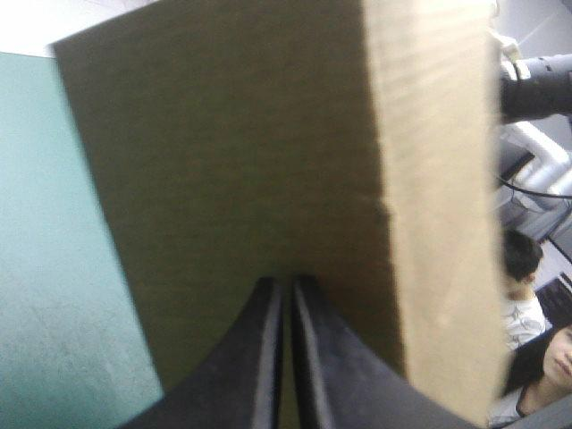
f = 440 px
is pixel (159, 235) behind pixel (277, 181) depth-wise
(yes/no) Yes
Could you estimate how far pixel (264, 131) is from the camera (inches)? 4.3 inches
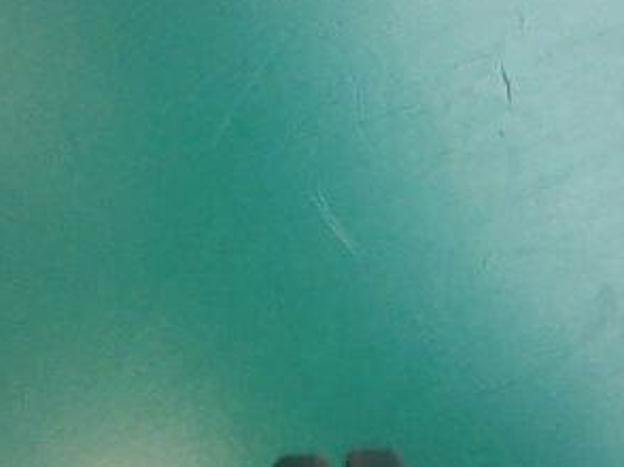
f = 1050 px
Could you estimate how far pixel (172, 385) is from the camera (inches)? 10.4 inches
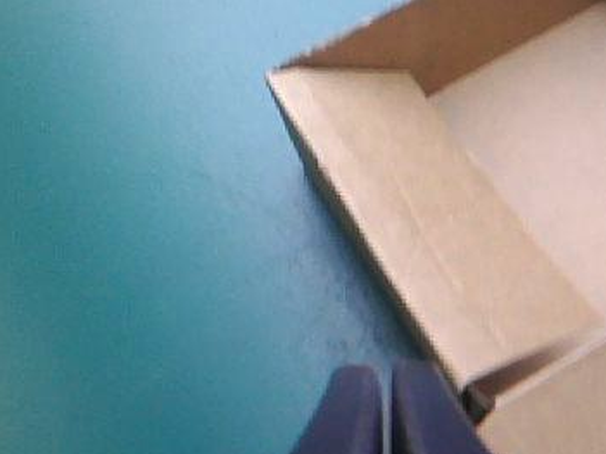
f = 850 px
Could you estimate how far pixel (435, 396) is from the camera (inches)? 4.1 inches
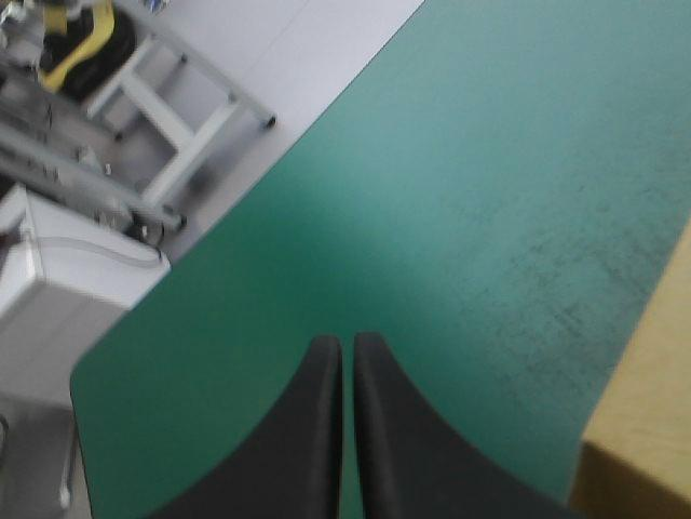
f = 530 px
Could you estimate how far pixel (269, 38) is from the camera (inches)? 83.9 inches
